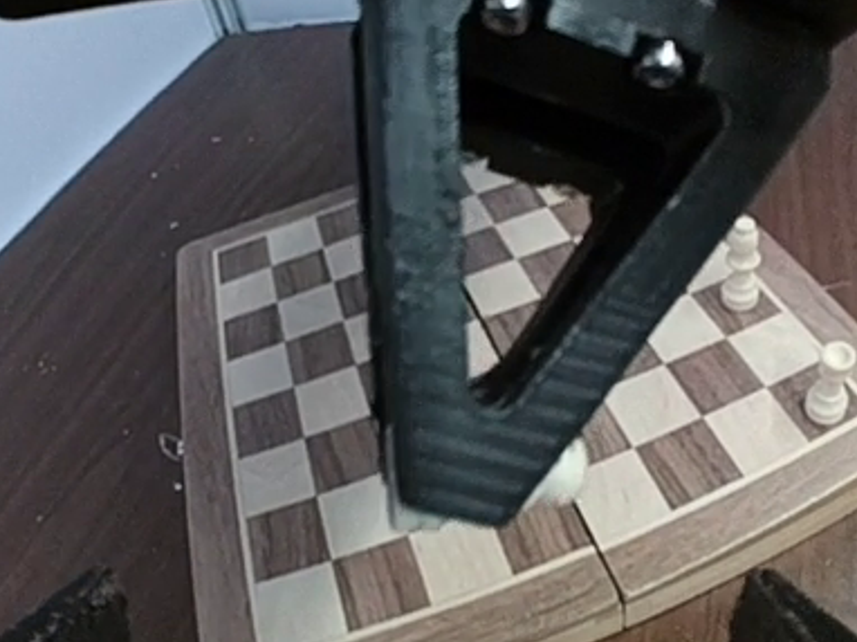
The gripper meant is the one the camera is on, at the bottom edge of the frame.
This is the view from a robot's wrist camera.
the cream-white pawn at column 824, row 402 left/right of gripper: right
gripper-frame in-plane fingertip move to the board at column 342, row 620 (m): left by 0.03, then down by 0.13
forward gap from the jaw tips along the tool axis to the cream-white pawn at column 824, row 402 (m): 0.14
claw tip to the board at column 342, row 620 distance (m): 0.16
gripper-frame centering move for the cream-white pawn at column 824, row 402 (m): right by 0.14, then down by 0.07
